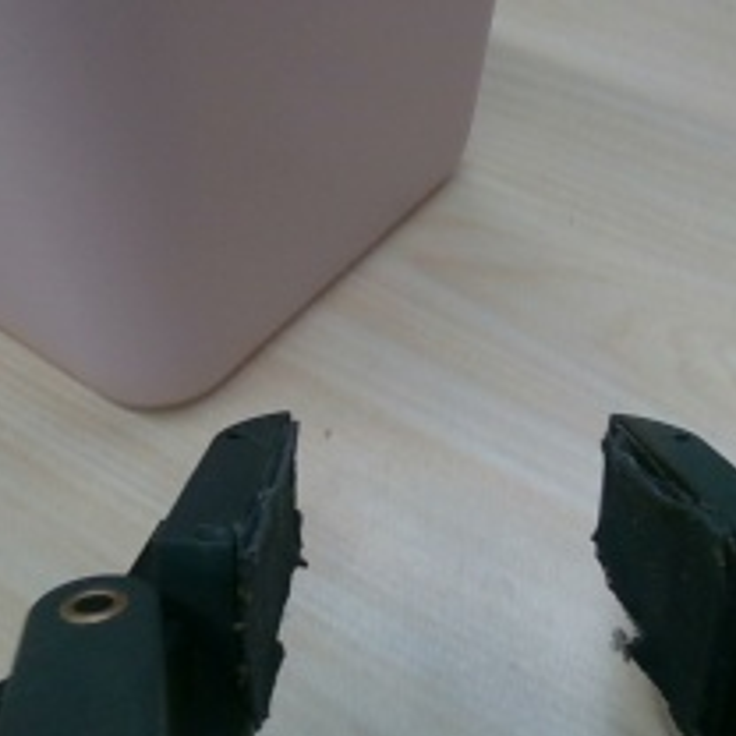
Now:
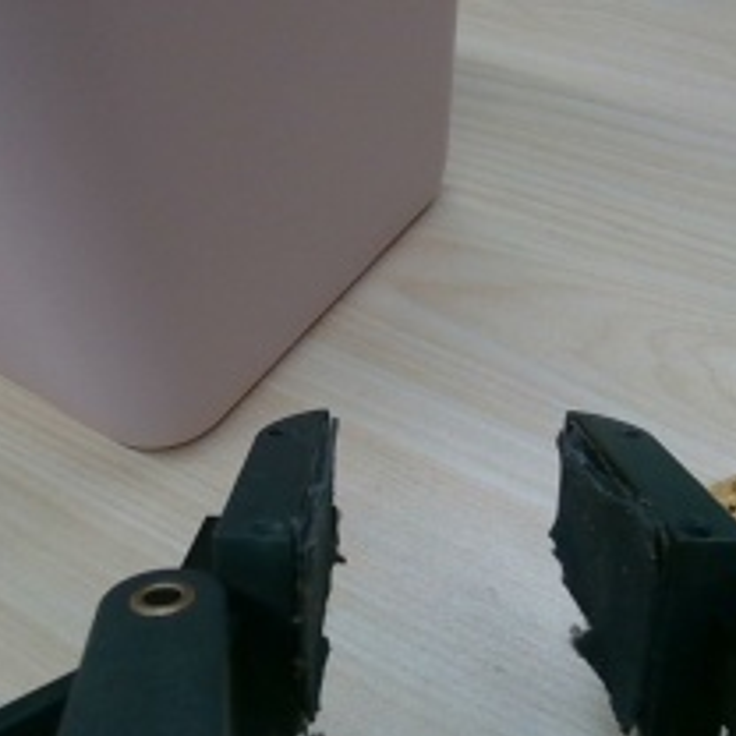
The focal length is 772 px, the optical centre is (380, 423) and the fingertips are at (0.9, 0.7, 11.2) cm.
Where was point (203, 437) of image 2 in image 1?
[202, 398]
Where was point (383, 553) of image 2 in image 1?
[391, 536]
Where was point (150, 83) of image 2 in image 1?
out of view
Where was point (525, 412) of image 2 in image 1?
[543, 399]
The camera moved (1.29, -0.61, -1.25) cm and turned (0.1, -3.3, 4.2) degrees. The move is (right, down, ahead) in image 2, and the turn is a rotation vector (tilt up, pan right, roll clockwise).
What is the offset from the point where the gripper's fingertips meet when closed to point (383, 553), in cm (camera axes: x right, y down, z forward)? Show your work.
In image 1: (391, 536)
Lens distortion: small
With the camera's turn undone = (391, 536) rotated by (-0.1, 3.3, -4.2) degrees = (444, 535)
Shift in x = 444 - 383 = 61 px
Pixels from centre = 444 - 380 = 64 px
Depth = (focal length * move right - pixels from centre * move ahead) / shift = (772 * 1.29 - 64 * (-1.25)) / 61 = (995.88 - (-80)) / 61 = 1075.88 / 61 = 17.6 cm
Right of the camera = (x - centre x) * depth / focal length = (383 - 380) * 17.6 / 772 = 0.1 cm
Down from the camera = (y - centre y) * depth / focal length = (553 - 423) * 17.6 / 772 = 3.0 cm
From the fingertips = (right, down, depth) - fingertips = (0.1, 3.0, 17.6) - (0.9, 0.7, 11.2) = (-0.8, 2.3, 6.4) cm
Between the fingers? no
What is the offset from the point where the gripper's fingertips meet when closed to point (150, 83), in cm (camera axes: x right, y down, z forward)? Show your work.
In image 1: out of view, so can't triangulate
Depth by eye ~ 13.2 cm
Right of the camera = (x - centre x) * depth / focal length = (150 - 380) * 13.2 / 772 = -3.9 cm
Down from the camera = (y - centre y) * depth / focal length = (83 - 423) * 13.2 / 772 = -5.8 cm
From the fingertips = (right, down, depth) - fingertips = (-3.9, -5.8, 13.2) - (0.9, 0.7, 11.2) = (-4.8, -6.5, 2.0) cm
Between the fingers? no
